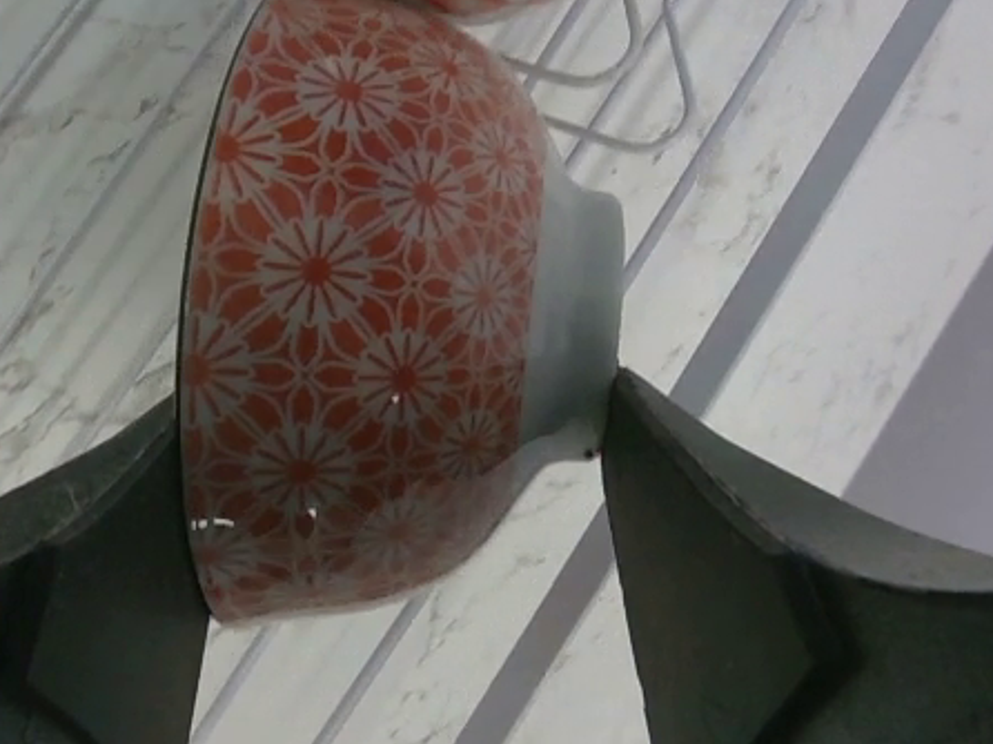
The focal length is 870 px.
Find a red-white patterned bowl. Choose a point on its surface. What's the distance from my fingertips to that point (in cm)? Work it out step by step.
Where the fingertips would meet: pixel (414, 386), depth ≈ 14.9 cm
Red-white patterned bowl: pixel (397, 341), depth ≈ 11.0 cm
Ahead = object depth − fingertip depth = 11.0 − 14.9 = -3.9 cm
Right of the fingertips ≈ -0.2 cm
Down from the fingertips ≈ -1.1 cm
Straight-line distance = √(ahead² + right² + down²) = √((-3.9)² + (-0.2)² + (-1.1)²) = 4.1 cm
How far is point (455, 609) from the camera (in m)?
0.332
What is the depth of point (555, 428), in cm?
12.7
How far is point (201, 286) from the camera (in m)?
0.108
